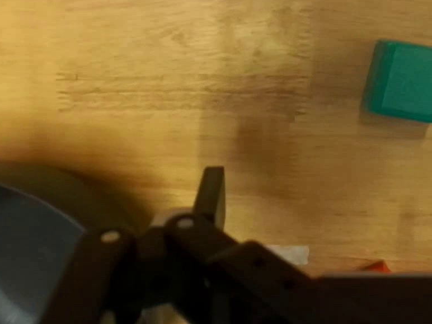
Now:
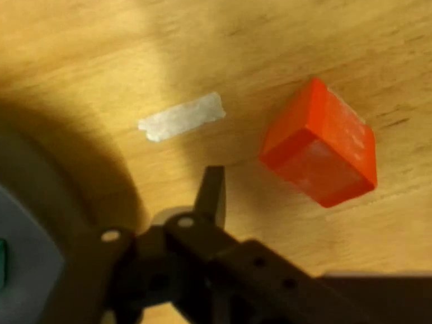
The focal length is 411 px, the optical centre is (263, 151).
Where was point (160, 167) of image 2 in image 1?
hidden
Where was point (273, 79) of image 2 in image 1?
[352, 252]
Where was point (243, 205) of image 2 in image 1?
out of view
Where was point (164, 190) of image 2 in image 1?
hidden
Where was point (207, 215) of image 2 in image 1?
on the gripper
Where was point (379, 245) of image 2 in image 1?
out of view
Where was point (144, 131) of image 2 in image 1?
hidden
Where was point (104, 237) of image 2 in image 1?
on the gripper
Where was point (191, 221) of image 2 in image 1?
on the gripper
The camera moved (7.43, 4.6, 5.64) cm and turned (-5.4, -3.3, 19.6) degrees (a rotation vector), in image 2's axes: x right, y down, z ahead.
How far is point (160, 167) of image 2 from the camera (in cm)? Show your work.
Same point in image 1: hidden, so can't triangulate
Depth ≈ 20.5 cm
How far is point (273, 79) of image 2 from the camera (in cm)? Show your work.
Same point in image 1: (352, 252)
Lens distortion: small
Without the rotation = (352, 252) rotated by (5.4, 3.3, -19.6) degrees = (398, 174)
Parallax in x = 398 - 273 = 125 px
Pixels from centre = 398 - 263 = 135 px
Depth = (focal length · move right - pixels from centre · move ahead) / parallax = (411 · 7.43 - 135 · 5.64) / 125 = (3053.73 - 761.4) / 125 = 2292.33 / 125 = 18.3 cm
